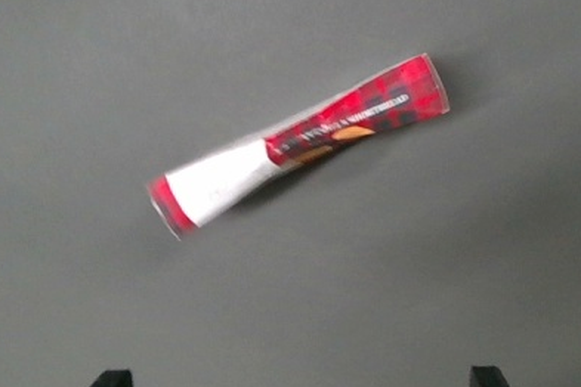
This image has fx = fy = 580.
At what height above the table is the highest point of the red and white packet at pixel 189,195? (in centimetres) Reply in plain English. Its top is 10.9 cm up.
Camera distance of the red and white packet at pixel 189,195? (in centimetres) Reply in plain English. It's 38.1 cm away.
